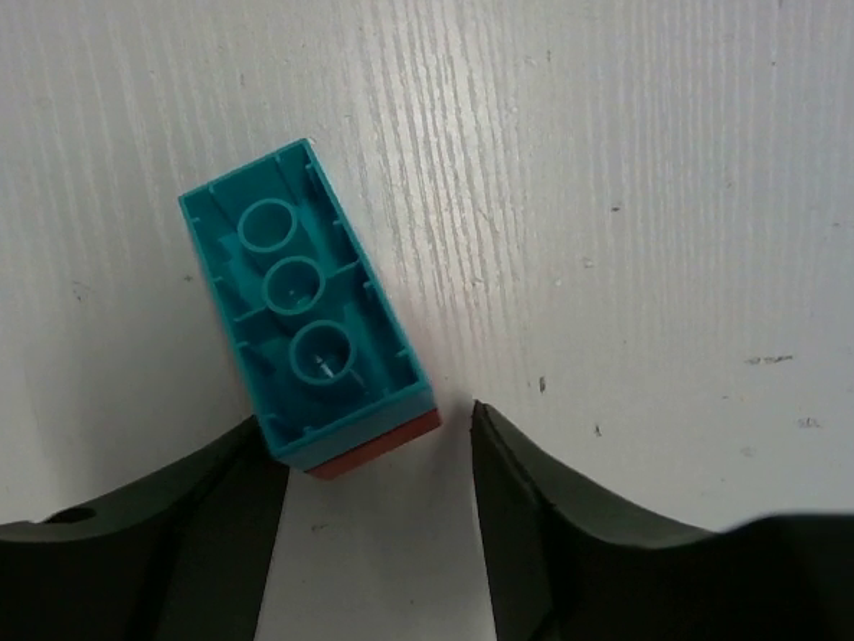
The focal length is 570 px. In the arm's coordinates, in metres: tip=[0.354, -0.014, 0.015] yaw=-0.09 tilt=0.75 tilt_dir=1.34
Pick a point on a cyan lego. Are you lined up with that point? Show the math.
Cyan lego: pixel (334, 375)
Where the gripper would land if it went straight down: (379, 416)
Error right in the picture: about -0.012 m
Error up in the picture: about 0.019 m
Picture right, in the arm's axes = (cos(yaw), sin(yaw)) = (cos(-0.09), sin(-0.09)) = (0.996, -0.090)
Picture up, in the arm's axes = (-sin(yaw), cos(yaw)) = (0.090, 0.996)
Move = error right * picture right + error up * picture up = -0.012 * (0.996, -0.090) + 0.019 * (0.090, 0.996) = (-0.010, 0.020) m
Target = tip + move = (0.354, -0.014) + (-0.010, 0.020) = (0.344, 0.006) m
Distance to move = sqrt((-0.010)^2 + 0.020^2) = 0.022 m
Lined up (within 0.02 m)? 0.022 >= 0.02, so no
